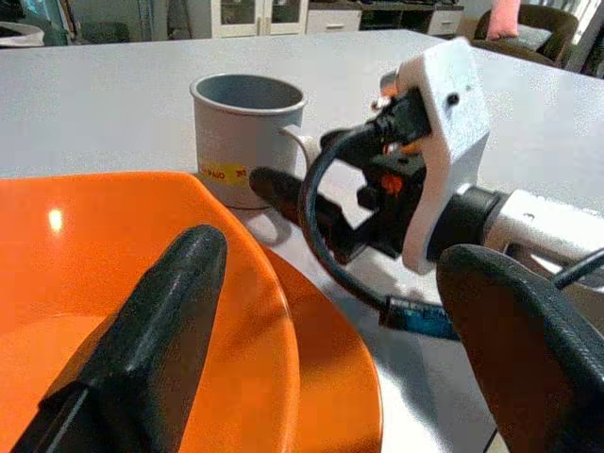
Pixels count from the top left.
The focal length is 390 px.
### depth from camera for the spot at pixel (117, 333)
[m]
0.060 m, roughly.

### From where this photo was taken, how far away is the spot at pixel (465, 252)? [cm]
9.1 cm from the camera.

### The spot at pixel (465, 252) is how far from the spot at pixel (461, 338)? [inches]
About 0.8 in apart.

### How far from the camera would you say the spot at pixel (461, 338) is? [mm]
That's 93 mm.

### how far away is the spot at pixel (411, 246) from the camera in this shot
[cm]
Approximately 18.5 cm.

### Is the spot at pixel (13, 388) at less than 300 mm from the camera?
Yes.

